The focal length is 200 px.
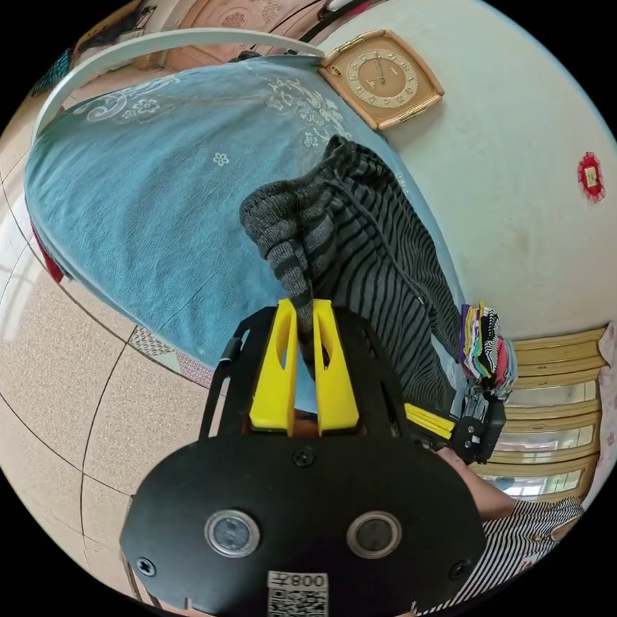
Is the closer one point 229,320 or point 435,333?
point 229,320

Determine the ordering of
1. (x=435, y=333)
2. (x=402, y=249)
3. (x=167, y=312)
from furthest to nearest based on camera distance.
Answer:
(x=435, y=333) → (x=402, y=249) → (x=167, y=312)

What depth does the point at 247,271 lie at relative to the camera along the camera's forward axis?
244 mm

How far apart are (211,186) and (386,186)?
49.2cm

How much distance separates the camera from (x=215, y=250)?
0.717ft

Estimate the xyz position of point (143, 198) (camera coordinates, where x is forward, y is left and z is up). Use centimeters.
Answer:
(15.9, 19.1, 12.9)

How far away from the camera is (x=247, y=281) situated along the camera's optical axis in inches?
9.55

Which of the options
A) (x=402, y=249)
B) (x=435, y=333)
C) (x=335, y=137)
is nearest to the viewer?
(x=335, y=137)

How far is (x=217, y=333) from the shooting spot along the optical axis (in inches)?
8.57

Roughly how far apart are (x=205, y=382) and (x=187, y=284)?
71.3 centimetres

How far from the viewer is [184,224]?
0.195 m

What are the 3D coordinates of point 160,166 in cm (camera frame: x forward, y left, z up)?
(16.8, 18.7, 18.2)

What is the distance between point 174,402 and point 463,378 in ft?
6.209

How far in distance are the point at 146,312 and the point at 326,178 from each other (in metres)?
0.366

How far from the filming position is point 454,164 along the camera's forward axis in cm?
68.5

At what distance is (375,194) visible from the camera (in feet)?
1.513

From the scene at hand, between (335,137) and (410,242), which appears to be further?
(410,242)

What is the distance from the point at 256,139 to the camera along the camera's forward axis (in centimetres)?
27.2

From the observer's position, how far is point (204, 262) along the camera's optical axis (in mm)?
209

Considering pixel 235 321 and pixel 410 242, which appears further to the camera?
pixel 410 242

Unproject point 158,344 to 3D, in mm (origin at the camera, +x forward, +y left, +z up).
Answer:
(644, 598, -144)

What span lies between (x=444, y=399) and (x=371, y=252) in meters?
0.847

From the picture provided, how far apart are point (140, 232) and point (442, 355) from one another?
1.083m
